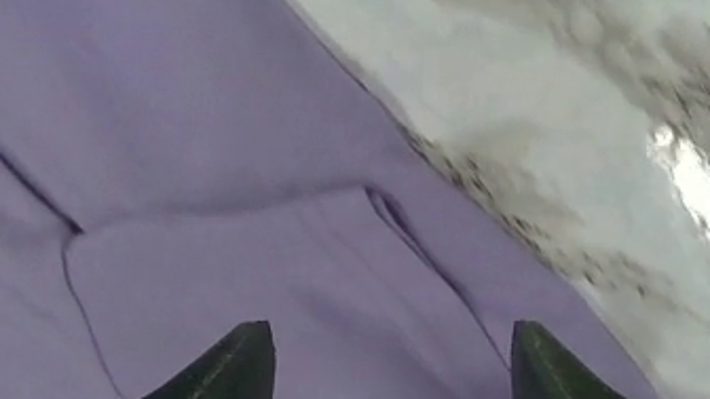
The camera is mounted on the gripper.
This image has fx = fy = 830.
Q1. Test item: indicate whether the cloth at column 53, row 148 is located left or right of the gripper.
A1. Left

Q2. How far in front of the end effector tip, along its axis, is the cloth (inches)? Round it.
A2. 4 inches

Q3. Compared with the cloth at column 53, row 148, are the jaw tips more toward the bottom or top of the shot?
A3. Bottom

